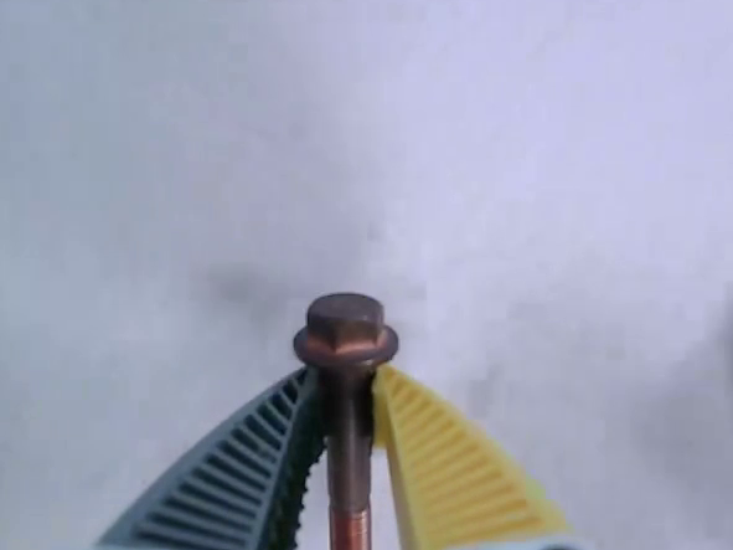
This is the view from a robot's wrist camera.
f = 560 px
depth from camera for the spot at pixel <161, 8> Approximately 0.127 m
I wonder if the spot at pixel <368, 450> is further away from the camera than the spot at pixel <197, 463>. Yes
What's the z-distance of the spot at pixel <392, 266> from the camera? Approximately 0.139 m
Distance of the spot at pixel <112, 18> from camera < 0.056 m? No
